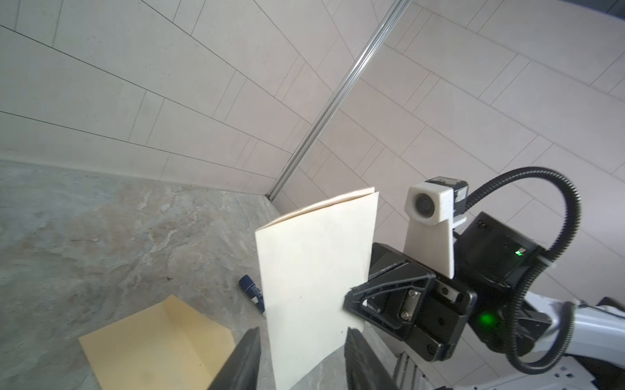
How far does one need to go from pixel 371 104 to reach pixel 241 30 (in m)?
0.487

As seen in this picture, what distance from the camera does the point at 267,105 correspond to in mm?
715

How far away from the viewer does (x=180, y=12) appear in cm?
44.3

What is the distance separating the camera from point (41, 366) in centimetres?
22.2

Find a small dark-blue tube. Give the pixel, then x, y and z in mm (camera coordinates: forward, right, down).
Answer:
(251, 292), at (473, -132, 196)

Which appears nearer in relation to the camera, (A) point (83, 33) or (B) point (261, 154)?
(A) point (83, 33)

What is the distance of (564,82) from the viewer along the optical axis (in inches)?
24.82

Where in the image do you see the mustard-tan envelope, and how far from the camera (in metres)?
[155, 341], 0.308 metres

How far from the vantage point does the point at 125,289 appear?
0.336 meters

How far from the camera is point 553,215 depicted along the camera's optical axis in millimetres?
616

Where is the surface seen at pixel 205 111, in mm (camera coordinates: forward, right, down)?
(591, -278, -200)

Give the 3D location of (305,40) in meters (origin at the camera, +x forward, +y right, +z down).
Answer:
(0.666, -0.023, -0.405)

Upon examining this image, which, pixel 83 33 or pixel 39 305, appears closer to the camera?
pixel 39 305

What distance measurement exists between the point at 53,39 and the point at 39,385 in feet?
1.481

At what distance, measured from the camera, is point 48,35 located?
0.345m

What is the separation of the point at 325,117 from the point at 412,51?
13.41 inches

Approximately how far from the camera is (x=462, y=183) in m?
0.213

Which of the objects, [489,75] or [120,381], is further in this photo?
[489,75]

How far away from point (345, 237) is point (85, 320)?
36.2 cm
